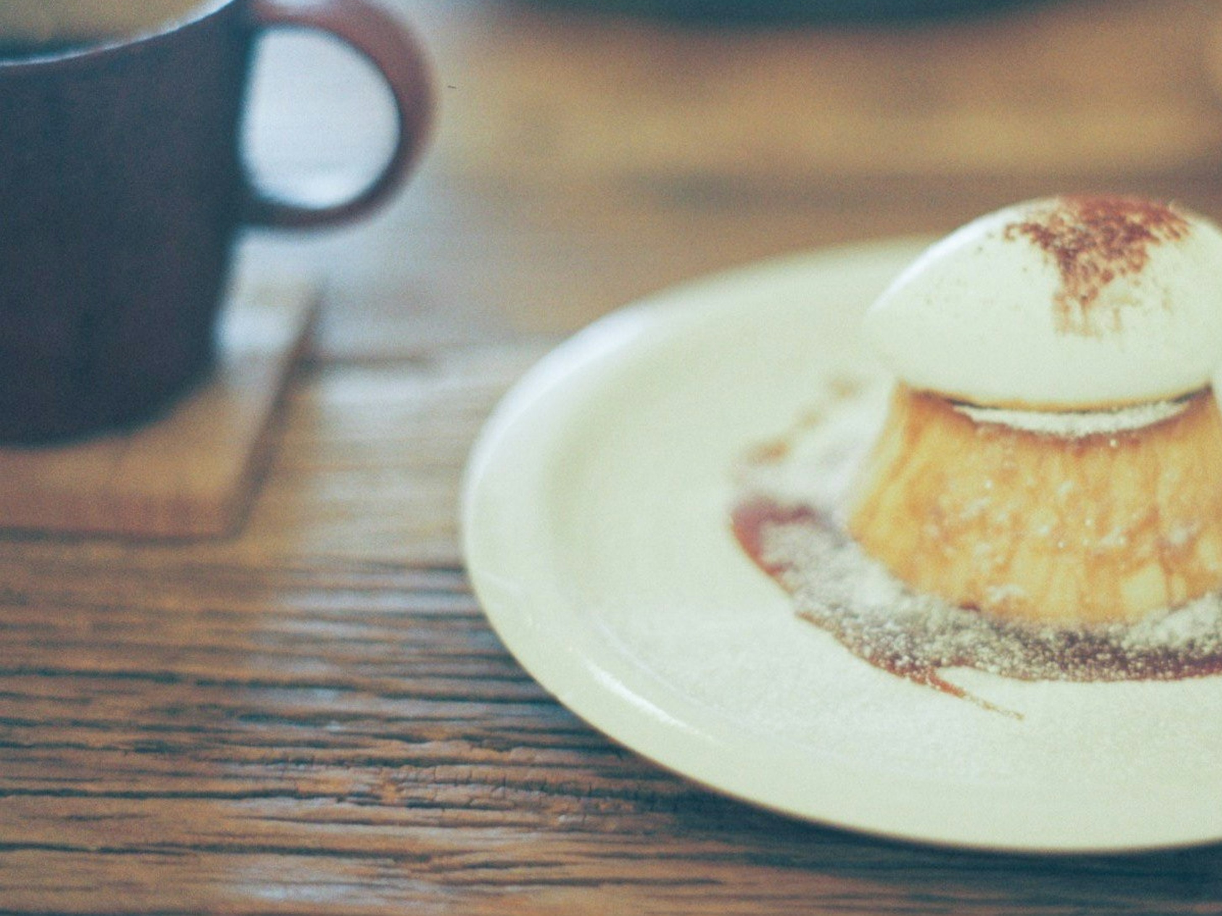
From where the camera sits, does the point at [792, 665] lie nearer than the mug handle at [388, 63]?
Yes
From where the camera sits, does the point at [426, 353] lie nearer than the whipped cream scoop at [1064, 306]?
No
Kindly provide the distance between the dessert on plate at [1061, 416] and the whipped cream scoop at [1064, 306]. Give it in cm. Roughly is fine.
Measured in 3D, the distance from the dessert on plate at [1061, 416] to the whipped cream scoop at [1064, 306] is 2 centimetres.
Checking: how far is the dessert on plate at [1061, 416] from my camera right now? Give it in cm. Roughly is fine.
Seen from the camera, the dessert on plate at [1061, 416] lies at a depth of 38 centimetres.
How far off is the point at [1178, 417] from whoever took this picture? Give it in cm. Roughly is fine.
In camera coordinates, the point at [1178, 417] has a depth of 39 centimetres.
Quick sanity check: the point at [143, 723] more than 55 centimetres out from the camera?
No
